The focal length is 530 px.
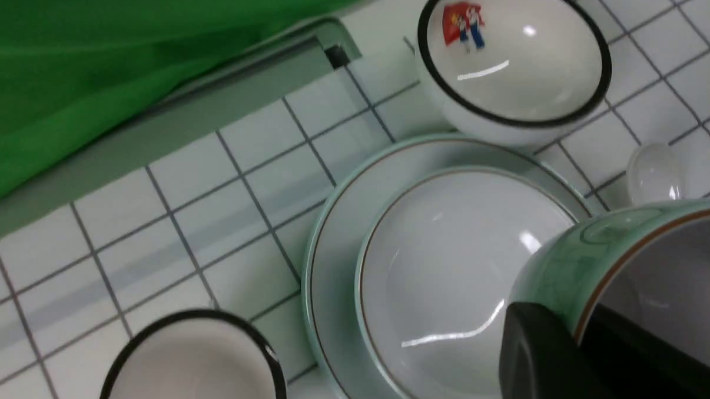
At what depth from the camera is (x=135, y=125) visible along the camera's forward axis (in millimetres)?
322

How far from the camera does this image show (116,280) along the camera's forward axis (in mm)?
295

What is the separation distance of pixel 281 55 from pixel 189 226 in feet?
0.41

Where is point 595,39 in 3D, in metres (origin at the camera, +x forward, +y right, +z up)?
(0.318, 0.142, 0.094)

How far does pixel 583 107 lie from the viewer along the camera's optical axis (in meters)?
0.30

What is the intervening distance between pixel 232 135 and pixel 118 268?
0.10m

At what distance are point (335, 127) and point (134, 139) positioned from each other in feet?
0.40

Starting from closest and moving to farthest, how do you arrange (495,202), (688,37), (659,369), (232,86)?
(659,369)
(495,202)
(232,86)
(688,37)

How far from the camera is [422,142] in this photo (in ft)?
1.04

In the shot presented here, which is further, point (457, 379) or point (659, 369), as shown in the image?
point (457, 379)

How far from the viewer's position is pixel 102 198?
30.8cm

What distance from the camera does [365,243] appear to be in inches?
10.69

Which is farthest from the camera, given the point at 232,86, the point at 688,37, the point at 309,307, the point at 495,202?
the point at 688,37

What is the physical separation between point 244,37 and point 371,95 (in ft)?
0.29

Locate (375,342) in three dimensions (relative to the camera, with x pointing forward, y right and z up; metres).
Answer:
(0.279, 0.011, -0.075)

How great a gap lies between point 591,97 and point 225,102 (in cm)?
21.5

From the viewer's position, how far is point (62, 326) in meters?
0.29

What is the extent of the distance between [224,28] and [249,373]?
0.662 feet

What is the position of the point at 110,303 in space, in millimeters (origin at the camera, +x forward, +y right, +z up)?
(291, -134, -57)

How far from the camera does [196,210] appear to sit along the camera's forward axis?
310 mm

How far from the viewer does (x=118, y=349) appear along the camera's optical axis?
0.932ft

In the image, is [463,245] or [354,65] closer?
[463,245]

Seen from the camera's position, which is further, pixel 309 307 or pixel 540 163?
pixel 540 163
